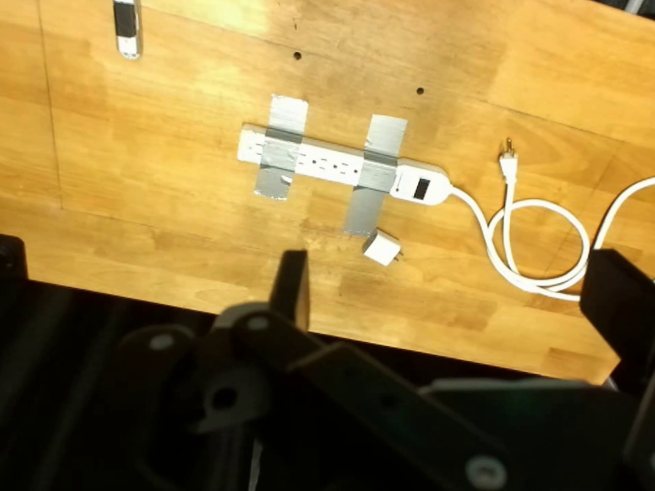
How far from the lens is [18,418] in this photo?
0.858 meters

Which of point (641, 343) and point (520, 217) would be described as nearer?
point (641, 343)

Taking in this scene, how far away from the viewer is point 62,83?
0.682 m

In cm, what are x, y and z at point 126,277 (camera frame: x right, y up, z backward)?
(-32.4, -5.2, -84.3)

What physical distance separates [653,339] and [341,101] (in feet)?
1.920

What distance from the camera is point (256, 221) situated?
2.517 ft

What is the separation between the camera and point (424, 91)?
0.647 meters

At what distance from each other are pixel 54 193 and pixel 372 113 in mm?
481

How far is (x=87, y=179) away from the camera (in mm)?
754

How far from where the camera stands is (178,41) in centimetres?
64.1

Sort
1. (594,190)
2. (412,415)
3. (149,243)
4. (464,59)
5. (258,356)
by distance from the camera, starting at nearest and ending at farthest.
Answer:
(412,415), (258,356), (464,59), (594,190), (149,243)

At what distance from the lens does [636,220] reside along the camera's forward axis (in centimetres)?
72.4

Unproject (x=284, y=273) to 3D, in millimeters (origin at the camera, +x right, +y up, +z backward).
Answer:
(-12, -8, -140)

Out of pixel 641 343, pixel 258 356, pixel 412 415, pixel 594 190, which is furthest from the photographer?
pixel 594 190

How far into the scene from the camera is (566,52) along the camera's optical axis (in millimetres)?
610

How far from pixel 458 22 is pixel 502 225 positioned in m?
0.294

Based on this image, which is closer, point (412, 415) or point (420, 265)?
point (412, 415)

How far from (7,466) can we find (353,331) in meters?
0.572

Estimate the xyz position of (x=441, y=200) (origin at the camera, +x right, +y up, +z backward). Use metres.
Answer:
(0.162, 0.064, -0.698)

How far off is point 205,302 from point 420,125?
0.459m

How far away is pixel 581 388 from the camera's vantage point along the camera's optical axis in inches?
3.61

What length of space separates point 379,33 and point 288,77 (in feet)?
0.418
